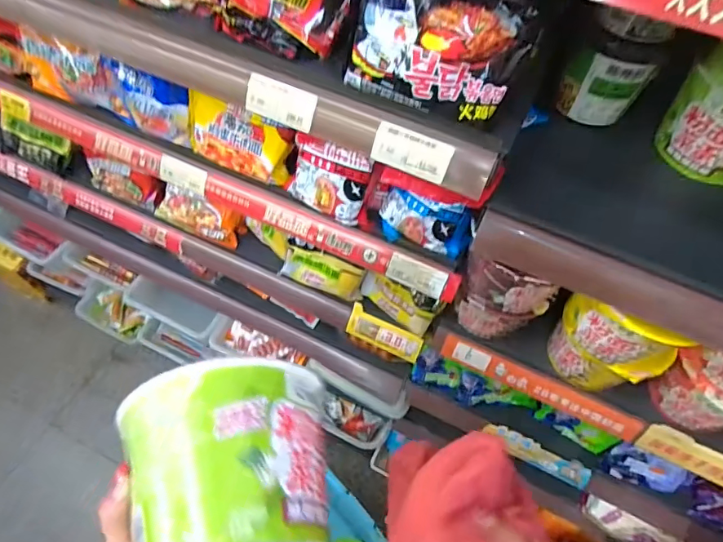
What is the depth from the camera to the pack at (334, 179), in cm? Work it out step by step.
Edge pixels: (295, 142), (372, 169)
Actual size across the line of sight ~ 10.1 cm
Size in pixels = sqrt((372 - 295)**2 + (169 - 142)**2) = 82 px
Focal length ~ 470 px
Distance = focal length * actual size / size in pixels = 470 * 10.1 / 82 = 57.9 cm
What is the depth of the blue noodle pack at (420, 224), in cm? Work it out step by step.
Edge pixels: (379, 208), (471, 237)
Actual size across the line of sight ~ 12.3 cm
Size in pixels = sqrt((471 - 379)**2 + (237 - 208)**2) = 96 px
Distance = focal length * actual size / size in pixels = 470 * 12.3 / 96 = 60.2 cm
